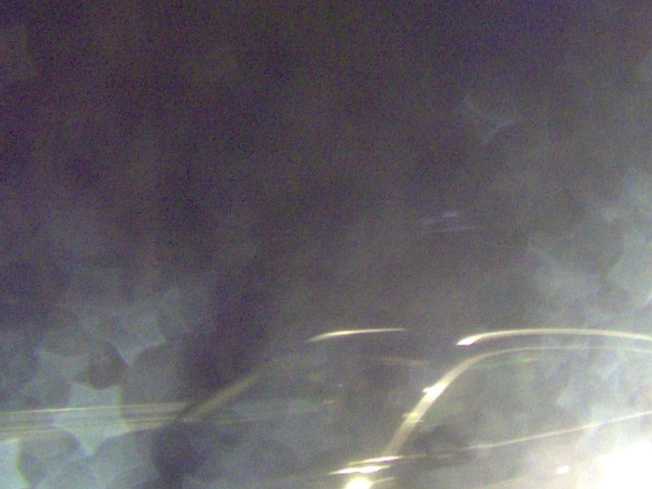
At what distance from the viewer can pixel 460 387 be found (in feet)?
14.4

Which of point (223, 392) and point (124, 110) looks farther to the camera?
point (124, 110)

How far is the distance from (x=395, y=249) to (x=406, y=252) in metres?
0.47

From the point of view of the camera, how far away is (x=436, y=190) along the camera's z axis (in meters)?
18.0

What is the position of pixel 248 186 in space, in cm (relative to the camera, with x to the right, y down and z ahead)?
(-153, -109, 1861)

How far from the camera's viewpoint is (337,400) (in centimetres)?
386

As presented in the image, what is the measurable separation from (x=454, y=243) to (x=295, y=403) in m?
16.4

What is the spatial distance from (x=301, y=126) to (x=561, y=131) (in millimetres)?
13268

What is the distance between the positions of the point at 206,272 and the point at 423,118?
474 centimetres

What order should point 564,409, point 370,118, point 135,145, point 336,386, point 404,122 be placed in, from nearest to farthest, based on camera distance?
point 336,386 < point 564,409 < point 135,145 < point 370,118 < point 404,122

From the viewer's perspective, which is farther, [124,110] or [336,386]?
[124,110]

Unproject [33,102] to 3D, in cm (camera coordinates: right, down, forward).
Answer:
(-408, -190, 1320)

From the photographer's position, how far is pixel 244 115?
54.2 ft

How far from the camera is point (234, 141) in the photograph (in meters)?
17.9

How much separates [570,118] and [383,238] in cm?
1040

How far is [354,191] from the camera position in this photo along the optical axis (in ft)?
62.4

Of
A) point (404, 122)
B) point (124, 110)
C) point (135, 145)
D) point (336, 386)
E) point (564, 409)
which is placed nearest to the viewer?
point (336, 386)

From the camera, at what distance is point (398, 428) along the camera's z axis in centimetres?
508

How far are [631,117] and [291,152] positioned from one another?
13728mm

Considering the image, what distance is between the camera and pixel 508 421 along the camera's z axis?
4.21m

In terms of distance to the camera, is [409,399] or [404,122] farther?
[404,122]

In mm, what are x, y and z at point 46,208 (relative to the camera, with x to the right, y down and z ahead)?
(-3821, -458, 12829)

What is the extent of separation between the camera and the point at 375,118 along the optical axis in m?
17.7
